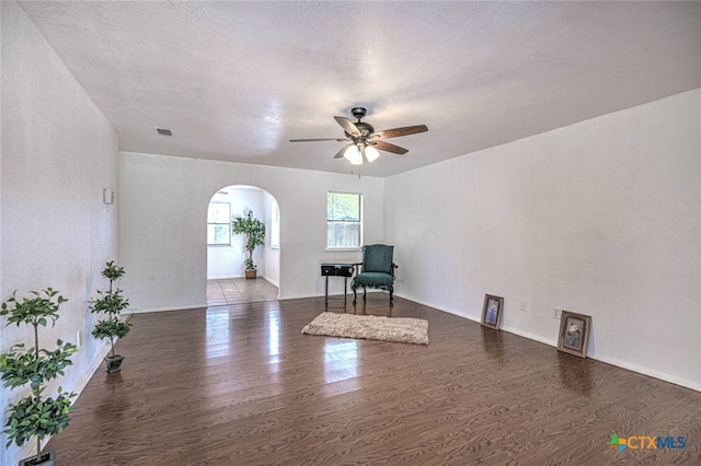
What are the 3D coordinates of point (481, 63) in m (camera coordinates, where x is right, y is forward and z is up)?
(0.91, 2.25, 1.18)

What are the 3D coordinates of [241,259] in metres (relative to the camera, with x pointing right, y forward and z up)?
(-2.97, 8.81, -0.73)

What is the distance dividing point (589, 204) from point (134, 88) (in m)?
4.44

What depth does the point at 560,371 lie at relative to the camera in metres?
3.00

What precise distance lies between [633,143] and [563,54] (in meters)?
1.59

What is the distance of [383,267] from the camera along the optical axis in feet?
19.5

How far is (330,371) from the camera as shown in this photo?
9.68 feet

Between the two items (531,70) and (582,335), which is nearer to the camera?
(531,70)

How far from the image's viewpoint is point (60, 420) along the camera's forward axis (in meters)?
1.55

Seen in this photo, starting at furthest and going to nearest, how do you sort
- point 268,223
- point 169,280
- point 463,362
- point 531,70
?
1. point 268,223
2. point 169,280
3. point 463,362
4. point 531,70

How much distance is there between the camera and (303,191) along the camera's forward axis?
20.3ft

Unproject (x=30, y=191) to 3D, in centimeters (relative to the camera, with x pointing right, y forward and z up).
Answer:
(-181, 183, 23)

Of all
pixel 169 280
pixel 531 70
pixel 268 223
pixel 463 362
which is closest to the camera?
pixel 531 70

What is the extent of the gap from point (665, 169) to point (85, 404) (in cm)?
506

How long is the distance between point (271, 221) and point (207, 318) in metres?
4.23

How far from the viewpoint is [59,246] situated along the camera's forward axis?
2.23 meters

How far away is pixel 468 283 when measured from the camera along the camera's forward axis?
15.9 ft

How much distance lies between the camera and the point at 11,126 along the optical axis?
1.63 metres

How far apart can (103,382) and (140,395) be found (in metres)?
0.51

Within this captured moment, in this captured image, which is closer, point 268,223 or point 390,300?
point 390,300

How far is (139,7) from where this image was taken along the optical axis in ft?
5.57

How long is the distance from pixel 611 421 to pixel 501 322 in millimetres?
2142

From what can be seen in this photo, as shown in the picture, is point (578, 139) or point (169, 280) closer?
point (578, 139)
